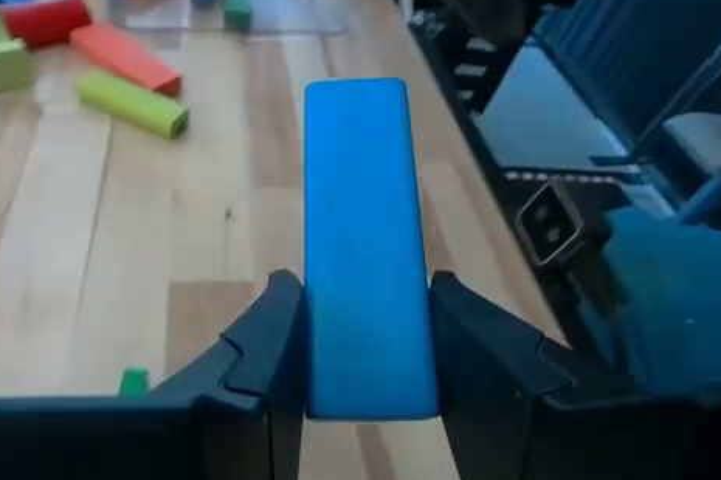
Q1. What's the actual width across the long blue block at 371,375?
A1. 2.3 centimetres

